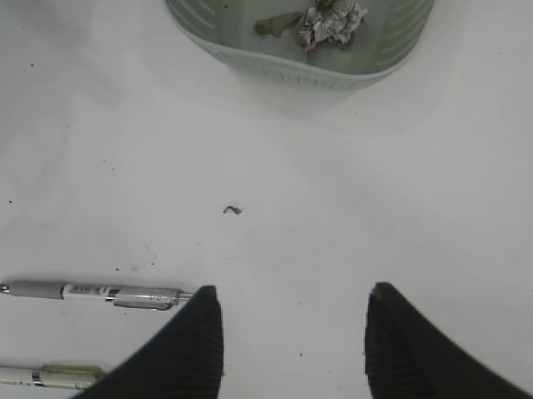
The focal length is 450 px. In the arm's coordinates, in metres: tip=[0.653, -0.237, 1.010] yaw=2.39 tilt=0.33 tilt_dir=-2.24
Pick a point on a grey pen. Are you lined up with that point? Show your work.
Grey pen: pixel (93, 293)
Where the gripper would land: (293, 208)
Offset right in the picture ≈ -0.146 m
Offset up in the picture ≈ -0.060 m
Picture right, in the arm's axes = (cos(yaw), sin(yaw)) = (cos(2.39), sin(2.39)) = (-0.731, 0.683)
Picture up, in the arm's axes = (-sin(yaw), cos(yaw)) = (-0.683, -0.731)
Move = offset right × picture right + offset up × picture up = -0.146 × (-0.731, 0.683) + (-0.060) × (-0.683, -0.731) = (0.148, -0.056) m
New position = tip + move = (0.653, -0.237) + (0.148, -0.056) = (0.801, -0.293) m
Distance to move = √(0.148² + (-0.056)²) = 0.158 m
Lined up (within 0.02 m)? 0.158 ≥ 0.02, so no
